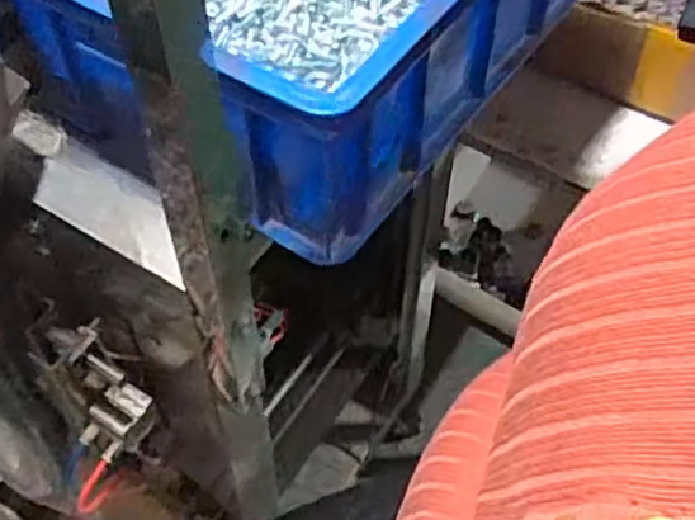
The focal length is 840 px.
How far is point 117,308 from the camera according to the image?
66.2 centimetres

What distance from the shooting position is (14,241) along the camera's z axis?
60.6cm

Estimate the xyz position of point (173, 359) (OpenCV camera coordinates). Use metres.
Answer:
(-0.146, 0.082, 0.699)

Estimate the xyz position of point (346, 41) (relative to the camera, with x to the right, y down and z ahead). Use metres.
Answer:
(-0.001, -0.165, 0.624)

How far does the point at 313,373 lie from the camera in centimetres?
105.7

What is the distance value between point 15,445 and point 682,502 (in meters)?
0.74

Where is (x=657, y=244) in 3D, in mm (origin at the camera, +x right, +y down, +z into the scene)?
(91, -5, 252)

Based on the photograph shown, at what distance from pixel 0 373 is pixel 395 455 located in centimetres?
86.7

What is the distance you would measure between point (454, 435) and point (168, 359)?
0.34 m

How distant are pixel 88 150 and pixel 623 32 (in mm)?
563

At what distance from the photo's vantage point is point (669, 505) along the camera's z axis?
17.5 centimetres

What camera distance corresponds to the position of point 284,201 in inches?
21.20

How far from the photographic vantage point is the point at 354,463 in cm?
126.7

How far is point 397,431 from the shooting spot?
1.42 meters

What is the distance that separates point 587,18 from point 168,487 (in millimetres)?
683

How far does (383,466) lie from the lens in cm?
142.2

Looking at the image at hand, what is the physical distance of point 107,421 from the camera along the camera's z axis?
2.262 feet
